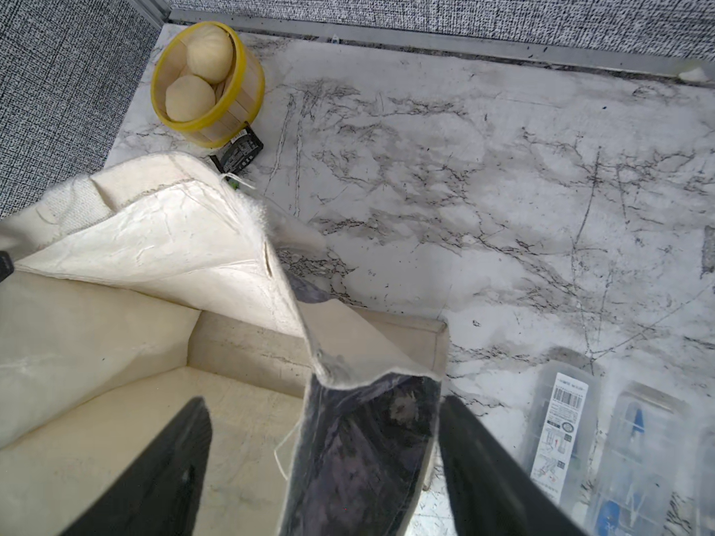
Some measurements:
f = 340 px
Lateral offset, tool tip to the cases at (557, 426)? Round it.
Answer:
Right by 21 cm.
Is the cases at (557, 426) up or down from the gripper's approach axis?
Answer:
Down.
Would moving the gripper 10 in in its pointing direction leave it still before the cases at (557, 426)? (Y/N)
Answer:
N.
